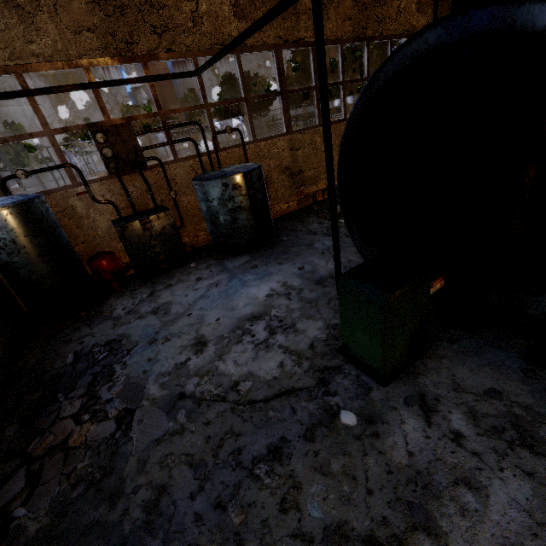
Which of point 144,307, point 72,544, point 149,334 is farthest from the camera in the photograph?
point 144,307

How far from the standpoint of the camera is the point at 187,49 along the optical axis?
7.09 m

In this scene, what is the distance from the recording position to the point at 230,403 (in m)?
3.66

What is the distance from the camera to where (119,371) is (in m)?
4.59

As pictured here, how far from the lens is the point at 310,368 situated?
12.8 feet

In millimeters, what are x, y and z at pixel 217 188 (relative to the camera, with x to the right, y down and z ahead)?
(-1405, -2146, 6973)

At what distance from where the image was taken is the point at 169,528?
260 centimetres

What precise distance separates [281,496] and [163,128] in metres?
8.05

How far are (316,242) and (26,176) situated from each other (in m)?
6.86

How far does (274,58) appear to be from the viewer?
840 cm

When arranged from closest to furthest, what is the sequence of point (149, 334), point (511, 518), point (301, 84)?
point (511, 518) < point (149, 334) < point (301, 84)

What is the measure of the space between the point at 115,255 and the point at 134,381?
13.3 feet

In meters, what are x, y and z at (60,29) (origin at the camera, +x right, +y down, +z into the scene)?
(-4.51, -5.16, 5.79)

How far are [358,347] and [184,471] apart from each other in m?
2.52

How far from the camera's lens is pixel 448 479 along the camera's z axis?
2529mm

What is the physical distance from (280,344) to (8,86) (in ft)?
337

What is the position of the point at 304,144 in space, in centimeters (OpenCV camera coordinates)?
(116, -464, 986)

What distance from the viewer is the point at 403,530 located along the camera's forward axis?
2.29 metres

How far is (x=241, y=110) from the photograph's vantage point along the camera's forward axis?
35.7m

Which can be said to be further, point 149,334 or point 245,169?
point 245,169

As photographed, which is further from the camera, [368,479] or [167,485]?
[167,485]

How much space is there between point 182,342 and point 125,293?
3092mm

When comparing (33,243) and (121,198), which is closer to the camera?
(33,243)
